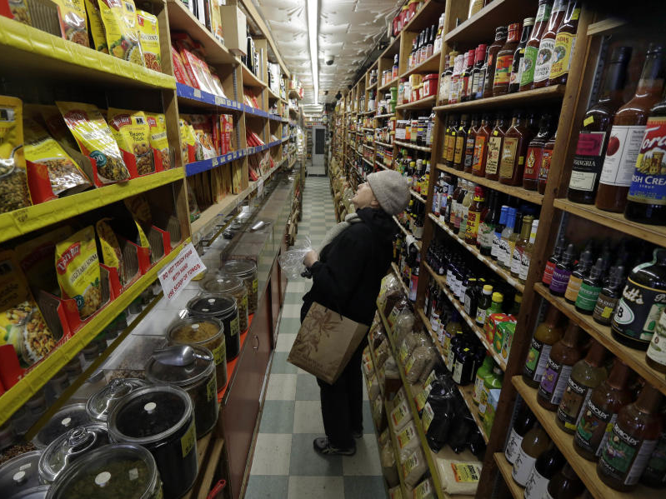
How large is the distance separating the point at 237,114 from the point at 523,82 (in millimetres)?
2129

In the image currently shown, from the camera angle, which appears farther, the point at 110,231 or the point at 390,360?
the point at 390,360

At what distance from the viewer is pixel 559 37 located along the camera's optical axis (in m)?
1.12

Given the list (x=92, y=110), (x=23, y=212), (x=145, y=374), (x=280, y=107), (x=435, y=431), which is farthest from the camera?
(x=280, y=107)

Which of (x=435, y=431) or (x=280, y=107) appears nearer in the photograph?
(x=435, y=431)

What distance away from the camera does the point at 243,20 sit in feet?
7.58

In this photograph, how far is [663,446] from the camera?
2.84ft

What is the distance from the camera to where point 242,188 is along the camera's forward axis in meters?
2.83

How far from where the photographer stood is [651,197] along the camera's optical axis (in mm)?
815

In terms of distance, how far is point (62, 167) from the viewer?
0.84 metres

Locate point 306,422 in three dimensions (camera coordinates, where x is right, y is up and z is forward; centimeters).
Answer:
(-21, -132, 256)

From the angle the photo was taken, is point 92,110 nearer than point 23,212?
No

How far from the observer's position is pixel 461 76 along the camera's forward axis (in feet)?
6.09

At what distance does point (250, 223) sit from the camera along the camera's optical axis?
3499 millimetres

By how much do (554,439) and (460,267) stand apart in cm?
95

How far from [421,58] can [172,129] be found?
2.29 metres

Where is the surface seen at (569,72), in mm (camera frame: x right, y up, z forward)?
(728, 545, 1056)

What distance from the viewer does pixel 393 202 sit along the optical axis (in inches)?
79.7

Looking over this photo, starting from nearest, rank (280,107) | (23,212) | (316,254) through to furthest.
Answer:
(23,212) < (316,254) < (280,107)

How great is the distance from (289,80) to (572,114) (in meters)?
7.19

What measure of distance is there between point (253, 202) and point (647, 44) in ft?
13.3

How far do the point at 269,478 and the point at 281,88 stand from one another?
5188 millimetres

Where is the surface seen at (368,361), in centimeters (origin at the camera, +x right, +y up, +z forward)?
(32, -103, 311)
